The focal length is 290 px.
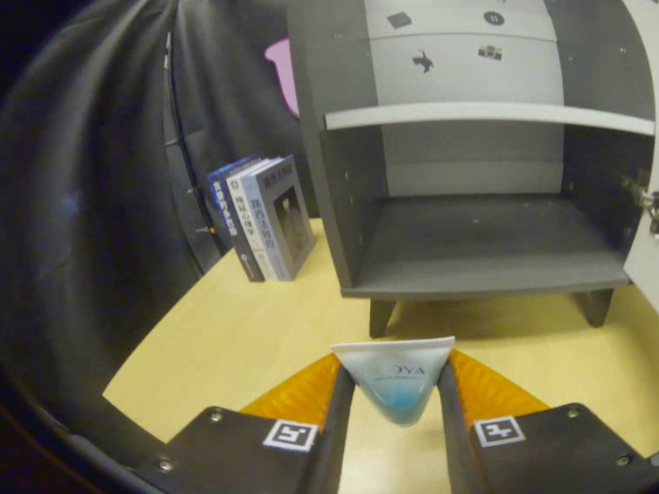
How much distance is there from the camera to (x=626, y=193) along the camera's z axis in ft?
0.610

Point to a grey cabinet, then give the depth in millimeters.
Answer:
[477, 135], 397 millimeters

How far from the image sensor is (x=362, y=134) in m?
0.352

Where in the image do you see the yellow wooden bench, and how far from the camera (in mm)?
[250, 336], 456 mm

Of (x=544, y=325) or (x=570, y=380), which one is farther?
(x=544, y=325)

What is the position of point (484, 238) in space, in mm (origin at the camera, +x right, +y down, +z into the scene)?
(198, -12, 329)

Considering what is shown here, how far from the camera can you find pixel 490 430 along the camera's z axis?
0.055 m

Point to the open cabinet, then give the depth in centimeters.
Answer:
(483, 253), 30.5 centimeters

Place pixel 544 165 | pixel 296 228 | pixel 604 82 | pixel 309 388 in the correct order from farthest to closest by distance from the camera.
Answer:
pixel 296 228 → pixel 544 165 → pixel 604 82 → pixel 309 388

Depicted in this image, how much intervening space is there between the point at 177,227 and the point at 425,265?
0.766m

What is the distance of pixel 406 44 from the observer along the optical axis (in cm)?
35.9

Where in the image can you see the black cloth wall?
[94,179]

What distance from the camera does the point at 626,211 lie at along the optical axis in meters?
0.191

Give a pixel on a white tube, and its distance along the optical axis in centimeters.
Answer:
(395, 375), 11.3 centimeters

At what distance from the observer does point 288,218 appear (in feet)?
1.818

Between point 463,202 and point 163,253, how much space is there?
805 millimetres

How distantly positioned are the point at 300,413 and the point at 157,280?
838 mm

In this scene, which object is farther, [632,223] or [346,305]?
[346,305]

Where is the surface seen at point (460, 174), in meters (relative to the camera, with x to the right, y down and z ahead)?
(0.224, -0.149, 0.447)

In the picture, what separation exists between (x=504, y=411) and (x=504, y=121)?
0.484 meters

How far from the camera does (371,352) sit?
113mm

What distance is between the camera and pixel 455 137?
0.413 m
